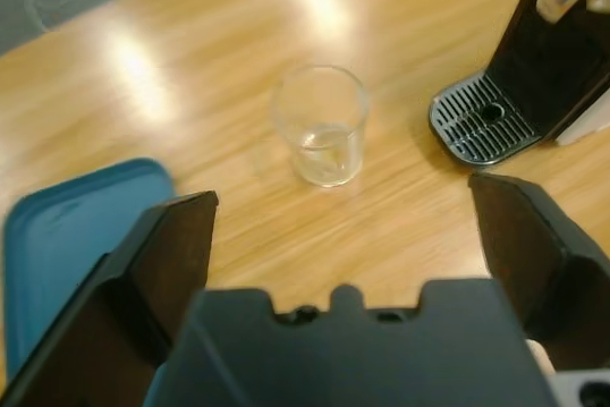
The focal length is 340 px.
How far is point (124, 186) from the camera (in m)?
0.327
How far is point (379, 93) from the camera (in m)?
0.342
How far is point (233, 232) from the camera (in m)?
0.309
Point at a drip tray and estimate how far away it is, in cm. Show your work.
Pixel: (476, 120)
Edge pixels: (448, 87), (506, 157)
Apparent size = √((506 - 448)² + (157 - 87)²) = 91 px
True size ≈ 8.3 cm
Depth = focal length · true size / apparent size = 340 · 8.3 / 91 = 31.0 cm
